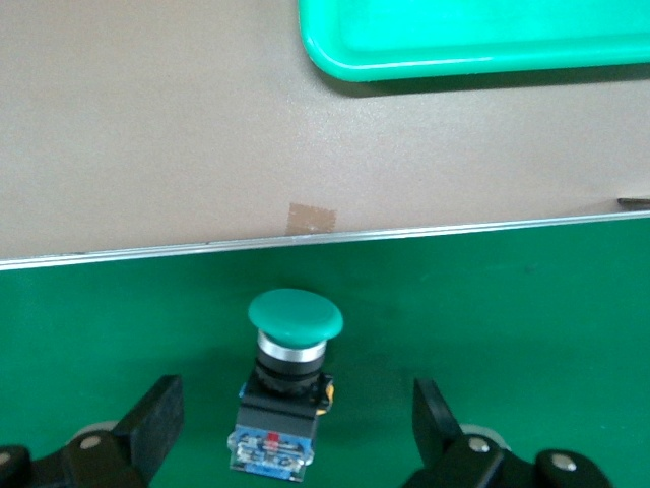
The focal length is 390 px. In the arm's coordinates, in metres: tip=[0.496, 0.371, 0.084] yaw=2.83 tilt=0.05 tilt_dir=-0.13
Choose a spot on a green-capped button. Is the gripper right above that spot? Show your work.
Green-capped button: pixel (286, 382)
Where the gripper would land: (301, 388)
Offset right in the picture ≈ -0.006 m
Offset up in the picture ≈ 0.004 m
Picture right, in the arm's axes = (cos(yaw), sin(yaw)) = (cos(2.83), sin(2.83)) = (-0.952, 0.307)
Picture up, in the arm's axes = (-sin(yaw), cos(yaw)) = (-0.307, -0.952)
Move = offset right × picture right + offset up × picture up = -0.006 × (-0.952, 0.307) + 0.004 × (-0.307, -0.952) = (0.004, -0.006) m
Target = tip + move = (0.496, 0.371) + (0.004, -0.006) = (0.500, 0.365) m
Length of the move = √(0.004² + (-0.006)²) = 0.007 m
Lined up (within 0.02 m)? 0.007 < 0.02, so yes
